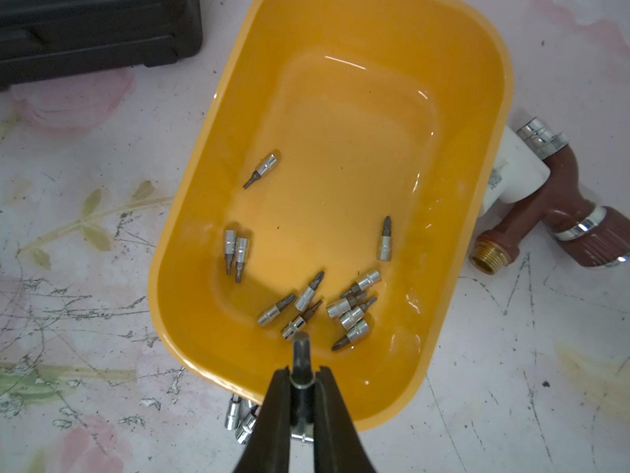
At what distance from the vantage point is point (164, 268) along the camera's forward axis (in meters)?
0.150

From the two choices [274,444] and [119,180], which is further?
[119,180]

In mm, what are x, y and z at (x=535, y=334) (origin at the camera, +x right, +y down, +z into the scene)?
(171, 71, 220)

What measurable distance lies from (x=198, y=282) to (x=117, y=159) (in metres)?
0.126

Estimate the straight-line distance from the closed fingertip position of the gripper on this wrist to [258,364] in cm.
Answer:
8.9

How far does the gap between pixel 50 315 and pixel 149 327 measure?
0.084m

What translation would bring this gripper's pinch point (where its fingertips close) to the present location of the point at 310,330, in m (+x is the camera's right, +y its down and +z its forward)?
(0.002, 0.020, 0.114)

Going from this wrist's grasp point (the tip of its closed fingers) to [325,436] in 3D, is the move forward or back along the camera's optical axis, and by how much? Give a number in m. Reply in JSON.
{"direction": "back", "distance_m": 0.029}

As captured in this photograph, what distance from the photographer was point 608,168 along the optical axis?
0.228 metres

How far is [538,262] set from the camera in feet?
0.730

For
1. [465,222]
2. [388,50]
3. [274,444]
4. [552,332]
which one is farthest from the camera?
[552,332]

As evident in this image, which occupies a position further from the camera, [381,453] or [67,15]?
[381,453]

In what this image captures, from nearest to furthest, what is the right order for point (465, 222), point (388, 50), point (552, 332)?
1. point (465, 222)
2. point (388, 50)
3. point (552, 332)

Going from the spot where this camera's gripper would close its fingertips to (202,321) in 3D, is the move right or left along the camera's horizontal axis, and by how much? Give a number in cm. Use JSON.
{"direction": "left", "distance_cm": 7.3}

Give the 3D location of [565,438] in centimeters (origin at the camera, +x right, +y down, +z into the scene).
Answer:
(18.9, 14.3, 21.7)

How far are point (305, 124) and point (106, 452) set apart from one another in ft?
0.957

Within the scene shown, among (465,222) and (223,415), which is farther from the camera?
(223,415)

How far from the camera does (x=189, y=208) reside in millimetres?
157

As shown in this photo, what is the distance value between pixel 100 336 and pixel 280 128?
217mm

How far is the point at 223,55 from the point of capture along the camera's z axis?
8.70 inches

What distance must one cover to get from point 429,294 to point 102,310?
0.812ft

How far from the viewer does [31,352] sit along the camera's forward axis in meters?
0.204

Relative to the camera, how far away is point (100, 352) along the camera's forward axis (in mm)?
206

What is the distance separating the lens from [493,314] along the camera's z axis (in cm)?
21.9

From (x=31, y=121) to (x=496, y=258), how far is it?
39.1 cm

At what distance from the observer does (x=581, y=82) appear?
0.231 meters

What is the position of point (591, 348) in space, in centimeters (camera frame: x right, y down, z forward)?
(21.4, 8.1, 22.1)
